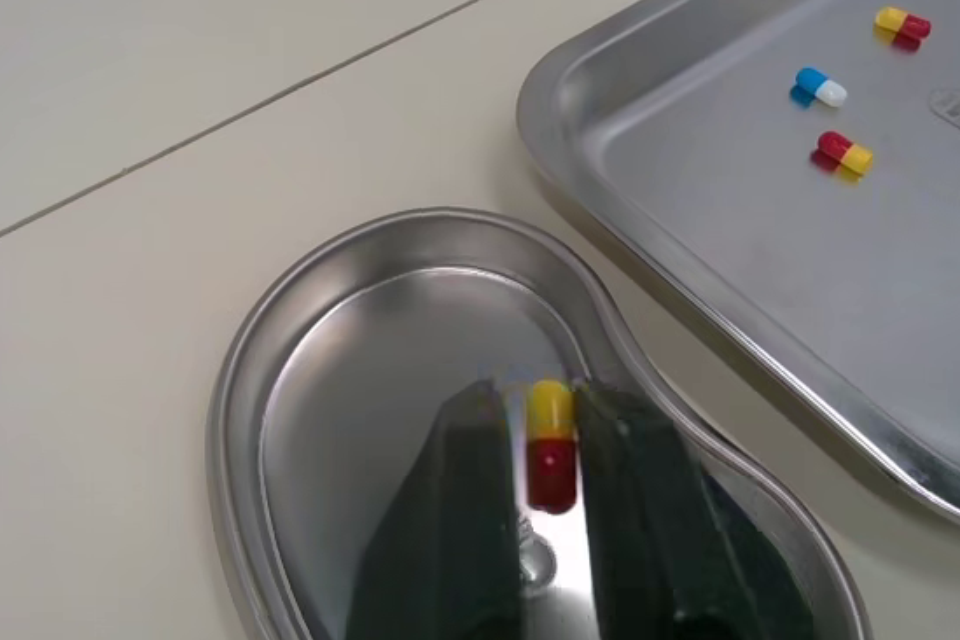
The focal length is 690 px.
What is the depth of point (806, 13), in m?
0.290
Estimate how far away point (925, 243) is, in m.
0.223
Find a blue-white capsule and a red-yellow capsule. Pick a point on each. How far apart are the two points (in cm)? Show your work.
Blue-white capsule: at (824, 90), depth ≈ 25.6 cm
Red-yellow capsule: at (553, 457), depth ≈ 9.6 cm
Difference across the image ≈ 16.1 cm
Depth difference = 25.6 − 9.6 = 16.0 cm
Straight-line distance = √(difference across the image² + depth difference²) = √(16.1² + 16.0²) = 22.7 cm
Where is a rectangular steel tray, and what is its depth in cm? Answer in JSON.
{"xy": [875, 292], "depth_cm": 21.3}
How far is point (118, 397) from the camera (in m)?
0.196
